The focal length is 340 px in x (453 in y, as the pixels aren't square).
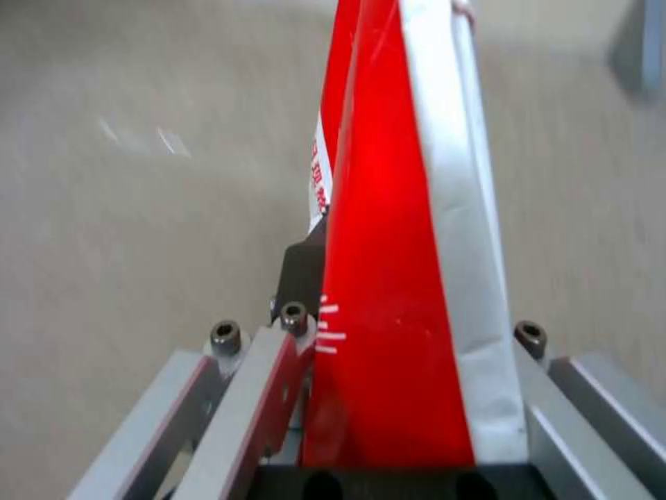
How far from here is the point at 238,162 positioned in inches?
17.34

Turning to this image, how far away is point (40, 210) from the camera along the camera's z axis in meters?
0.374

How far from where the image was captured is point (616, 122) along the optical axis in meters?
0.561

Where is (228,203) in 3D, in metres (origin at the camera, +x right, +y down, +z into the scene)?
(-0.123, -0.044, 0.396)

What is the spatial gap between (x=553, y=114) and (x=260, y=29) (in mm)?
552

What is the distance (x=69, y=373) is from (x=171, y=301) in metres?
0.086

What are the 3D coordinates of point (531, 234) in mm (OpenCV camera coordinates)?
(230, -18, 395)

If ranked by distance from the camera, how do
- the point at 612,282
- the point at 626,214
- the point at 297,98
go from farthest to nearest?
the point at 297,98 > the point at 626,214 > the point at 612,282

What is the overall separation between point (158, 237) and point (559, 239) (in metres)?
0.451

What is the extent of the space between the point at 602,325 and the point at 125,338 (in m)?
0.445

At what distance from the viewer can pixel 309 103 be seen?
53.0 centimetres

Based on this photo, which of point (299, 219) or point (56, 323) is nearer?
point (56, 323)

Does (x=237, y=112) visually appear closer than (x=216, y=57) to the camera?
Yes

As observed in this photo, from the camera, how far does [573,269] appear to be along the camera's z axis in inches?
14.47

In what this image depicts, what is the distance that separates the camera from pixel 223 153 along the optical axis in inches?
17.63

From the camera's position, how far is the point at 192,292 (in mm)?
324

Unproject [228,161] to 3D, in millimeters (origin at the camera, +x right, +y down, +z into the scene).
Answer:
(-137, -90, 439)

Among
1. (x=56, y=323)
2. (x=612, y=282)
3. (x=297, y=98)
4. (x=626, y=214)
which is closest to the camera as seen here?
(x=56, y=323)

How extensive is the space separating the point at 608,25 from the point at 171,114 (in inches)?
30.83

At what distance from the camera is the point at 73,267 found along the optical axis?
334 mm

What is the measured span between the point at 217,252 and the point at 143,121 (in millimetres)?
238

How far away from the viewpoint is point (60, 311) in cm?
30.5

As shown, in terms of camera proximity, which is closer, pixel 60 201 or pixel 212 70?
pixel 60 201
